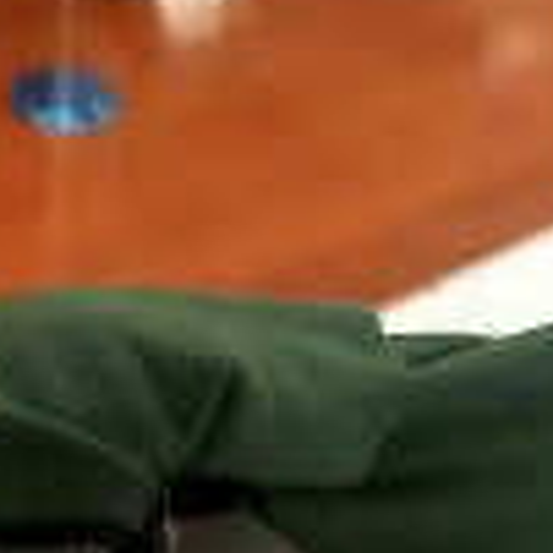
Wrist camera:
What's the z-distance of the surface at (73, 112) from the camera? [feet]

7.7 feet.

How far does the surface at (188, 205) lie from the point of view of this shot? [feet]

7.2 feet.

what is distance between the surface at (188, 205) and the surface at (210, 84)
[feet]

1.3 feet.

